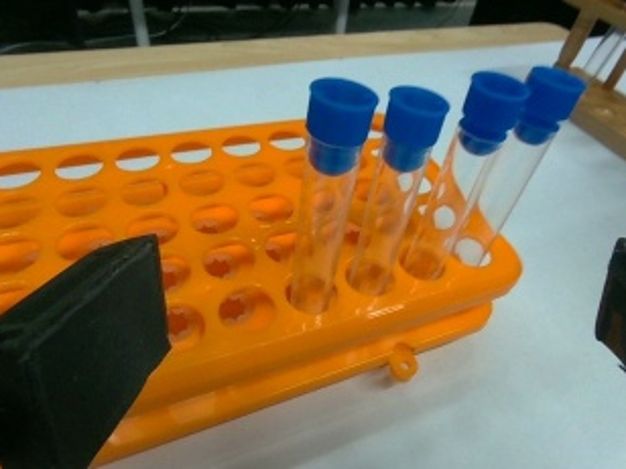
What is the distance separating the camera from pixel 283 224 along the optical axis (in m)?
0.17

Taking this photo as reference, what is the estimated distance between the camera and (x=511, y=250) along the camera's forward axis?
174 millimetres

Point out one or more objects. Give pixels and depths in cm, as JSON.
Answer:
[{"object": "blue cap", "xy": [342, 108], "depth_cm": 9.8}]

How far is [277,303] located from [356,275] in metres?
0.03

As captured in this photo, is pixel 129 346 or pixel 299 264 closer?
pixel 129 346

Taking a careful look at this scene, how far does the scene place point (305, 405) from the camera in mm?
173

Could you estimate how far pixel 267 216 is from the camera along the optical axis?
18.4 cm

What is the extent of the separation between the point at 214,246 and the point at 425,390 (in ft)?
0.34

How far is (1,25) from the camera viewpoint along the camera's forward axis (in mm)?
1592

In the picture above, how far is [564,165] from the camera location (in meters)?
0.31

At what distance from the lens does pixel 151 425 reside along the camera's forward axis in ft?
0.47

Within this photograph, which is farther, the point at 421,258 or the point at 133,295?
the point at 421,258

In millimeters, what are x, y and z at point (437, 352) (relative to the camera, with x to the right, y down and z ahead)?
(56, 53, 194)

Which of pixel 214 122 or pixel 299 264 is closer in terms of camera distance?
pixel 299 264

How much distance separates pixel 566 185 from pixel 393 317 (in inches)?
8.45

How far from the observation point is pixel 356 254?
151mm

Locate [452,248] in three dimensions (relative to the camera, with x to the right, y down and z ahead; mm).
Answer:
(51, 5, 157)

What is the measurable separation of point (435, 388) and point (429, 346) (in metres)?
0.02
